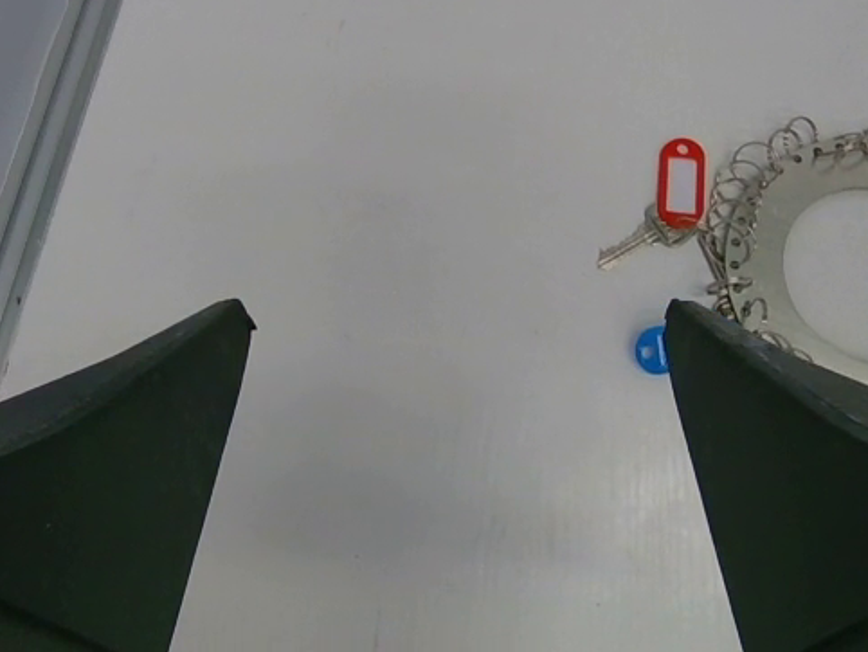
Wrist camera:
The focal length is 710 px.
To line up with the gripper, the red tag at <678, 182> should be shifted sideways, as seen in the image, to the left.
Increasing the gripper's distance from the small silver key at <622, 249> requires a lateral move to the left.
